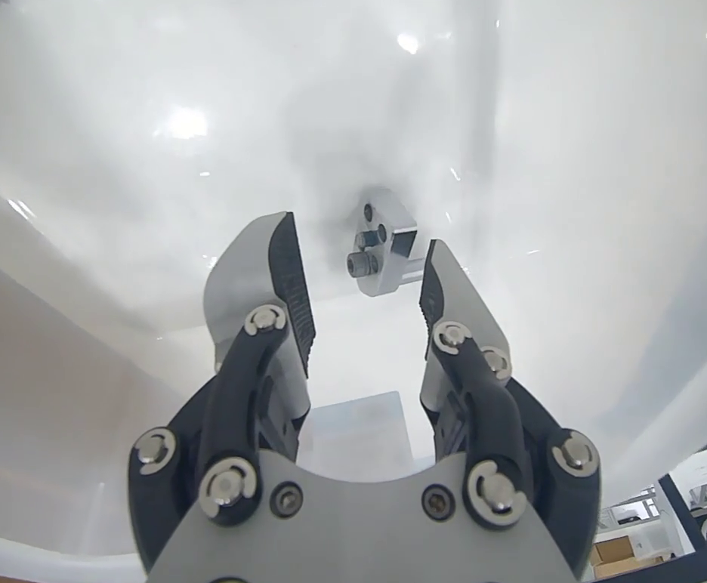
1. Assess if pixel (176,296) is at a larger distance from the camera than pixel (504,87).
Yep
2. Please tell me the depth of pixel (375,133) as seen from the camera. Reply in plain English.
4.6 inches.
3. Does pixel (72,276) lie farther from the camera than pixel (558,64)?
Yep
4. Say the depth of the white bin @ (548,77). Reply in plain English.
Close to 4.3 inches.
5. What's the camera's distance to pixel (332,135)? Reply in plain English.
Approximately 4.6 inches.
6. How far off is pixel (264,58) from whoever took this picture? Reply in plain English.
It's about 3.8 inches away.
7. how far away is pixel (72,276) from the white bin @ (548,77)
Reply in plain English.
I'd say 7.7 inches.
